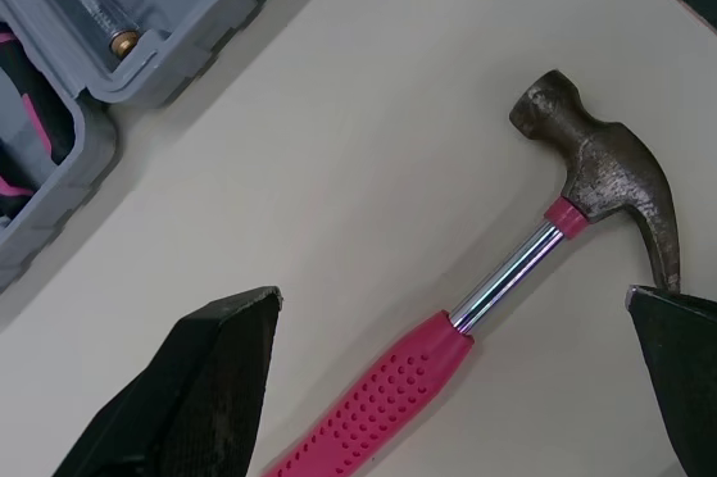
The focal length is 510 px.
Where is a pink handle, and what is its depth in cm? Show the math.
Location: (414, 368)
Opposite edges: (337, 402), (381, 447)
Size in the image = √((381 − 337)² + (447 − 402)²) = 63 px
Physical size ≈ 2.1 cm
Distance from the camera = focal length × physical size / size in the image = 510 × 2.1 / 63 = 17.0 cm
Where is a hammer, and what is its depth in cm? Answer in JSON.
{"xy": [613, 175], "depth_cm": 14.7}
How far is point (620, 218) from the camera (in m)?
0.16
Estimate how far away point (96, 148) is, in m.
0.19
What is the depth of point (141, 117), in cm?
19.7
